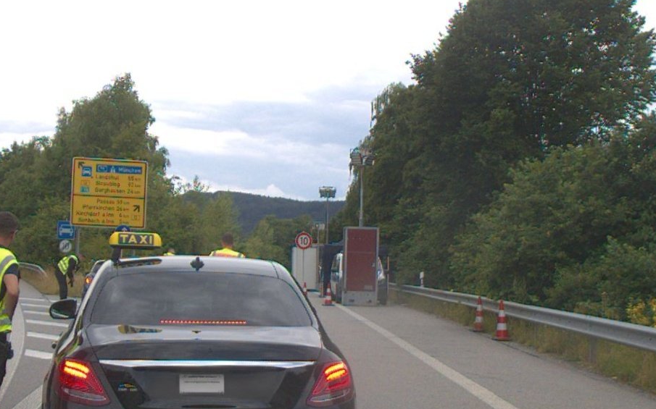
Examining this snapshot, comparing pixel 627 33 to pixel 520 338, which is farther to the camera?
pixel 627 33

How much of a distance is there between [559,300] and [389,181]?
3819cm

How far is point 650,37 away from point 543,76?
21.5ft

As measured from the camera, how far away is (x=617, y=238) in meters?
20.9

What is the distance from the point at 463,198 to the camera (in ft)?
141

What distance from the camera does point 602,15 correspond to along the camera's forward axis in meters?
43.9

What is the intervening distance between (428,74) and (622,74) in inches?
275

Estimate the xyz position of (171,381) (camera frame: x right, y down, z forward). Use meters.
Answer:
(-0.83, 0.90, 6.15)

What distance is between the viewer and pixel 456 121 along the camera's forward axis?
43558mm

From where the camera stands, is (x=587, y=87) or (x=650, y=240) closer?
(x=650, y=240)

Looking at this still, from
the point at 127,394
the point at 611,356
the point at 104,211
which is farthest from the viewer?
the point at 104,211

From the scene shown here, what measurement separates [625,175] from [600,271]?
8.39 ft

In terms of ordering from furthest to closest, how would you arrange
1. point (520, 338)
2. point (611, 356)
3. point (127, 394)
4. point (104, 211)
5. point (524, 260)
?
point (104, 211) > point (524, 260) > point (520, 338) > point (611, 356) > point (127, 394)

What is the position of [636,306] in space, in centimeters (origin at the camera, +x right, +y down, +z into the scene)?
(472, 150, 1825)

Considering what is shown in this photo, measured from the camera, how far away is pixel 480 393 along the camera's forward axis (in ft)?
44.1

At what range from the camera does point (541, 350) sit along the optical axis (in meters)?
20.8

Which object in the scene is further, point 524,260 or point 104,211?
point 104,211

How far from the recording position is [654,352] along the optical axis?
1564cm

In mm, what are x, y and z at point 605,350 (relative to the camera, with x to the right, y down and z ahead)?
(4184, 2114, 17949)

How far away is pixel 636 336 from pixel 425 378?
10.0 ft

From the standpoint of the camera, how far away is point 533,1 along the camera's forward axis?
138 ft

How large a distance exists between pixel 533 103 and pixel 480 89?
6.32 feet

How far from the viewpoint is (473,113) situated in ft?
139
